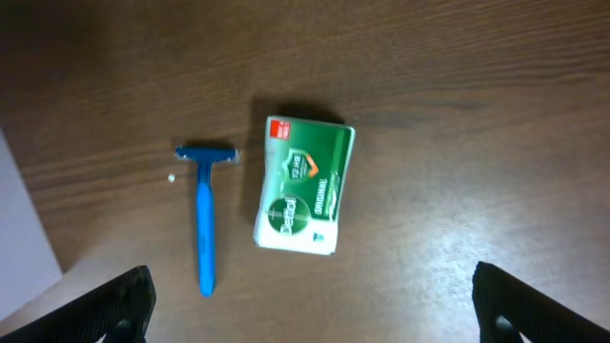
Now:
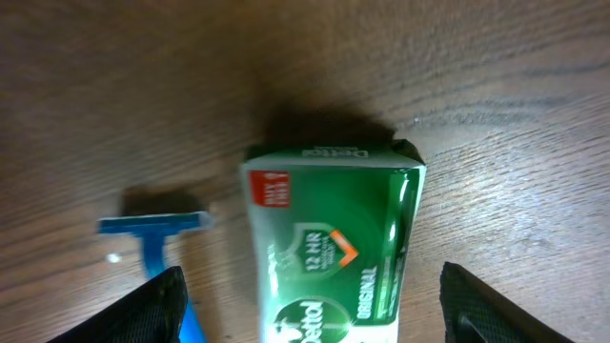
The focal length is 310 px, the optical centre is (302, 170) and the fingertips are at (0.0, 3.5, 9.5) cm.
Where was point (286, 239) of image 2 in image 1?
[283, 157]
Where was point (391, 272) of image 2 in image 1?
[334, 185]
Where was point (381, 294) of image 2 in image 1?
[328, 198]
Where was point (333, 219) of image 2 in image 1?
[308, 149]
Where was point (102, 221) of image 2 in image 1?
[177, 147]
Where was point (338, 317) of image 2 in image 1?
[304, 211]
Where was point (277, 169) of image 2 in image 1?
[285, 120]
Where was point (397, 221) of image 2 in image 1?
[340, 153]
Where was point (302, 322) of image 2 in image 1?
[284, 213]
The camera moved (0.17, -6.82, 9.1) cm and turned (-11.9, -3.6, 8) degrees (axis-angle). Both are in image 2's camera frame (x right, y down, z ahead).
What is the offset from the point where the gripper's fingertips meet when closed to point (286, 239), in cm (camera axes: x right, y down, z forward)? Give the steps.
Match in image 1: (283, 157)
Lens distortion: small
Corrected for the turn = (283, 157) rotated by (11.9, 3.6, -8) degrees = (296, 93)
Parallax in y = 93 - 239 = -146 px
Pixels from centre = 93 - 170 = -77 px
Depth = (focal length · move down - pixels from centre · move ahead) / parallax = (310 · (-6.82) - (-77) · 9.1) / (-146) = (-2114.2 - (-700.7)) / (-146) = -1413.5 / (-146) = 9.7 cm
Right of the camera = (x - centre x) · depth / focal length = (286 - 302) · 9.7 / 310 = -0.5 cm
Down from the camera = (y - centre y) · depth / focal length = (239 - 170) · 9.7 / 310 = 2.2 cm
Offset = (right, down, depth) - fingertips = (-0.5, 2.2, 9.7) - (0.0, 3.5, 9.5) = (-0.5, -1.3, 0.2) cm
Would closing now pinch that exact spot? maybe
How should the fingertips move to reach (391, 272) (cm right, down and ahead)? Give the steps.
Match in image 1: (334, 185)
Lens distortion: small
Corrected for the turn = (334, 185) rotated by (11.9, 3.6, -8) degrees = (352, 114)
Parallax in y = 114 - 272 = -158 px
Pixels from centre = 114 - 170 = -56 px
Depth = (focal length · move down - pixels from centre · move ahead) / parallax = (310 · (-6.82) - (-56) · 9.1) / (-158) = (-2114.2 - (-509.6)) / (-158) = -1604.6 / (-158) = 10.2 cm
Right of the camera = (x - centre x) · depth / focal length = (391 - 302) · 10.2 / 310 = 2.9 cm
Down from the camera = (y - centre y) · depth / focal length = (272 - 170) · 10.2 / 310 = 3.4 cm
Offset = (right, down, depth) - fingertips = (2.9, 3.4, 10.2) - (0.0, 3.5, 9.5) = (2.9, -0.1, 0.7) cm
Would closing now pinch that exact spot? maybe
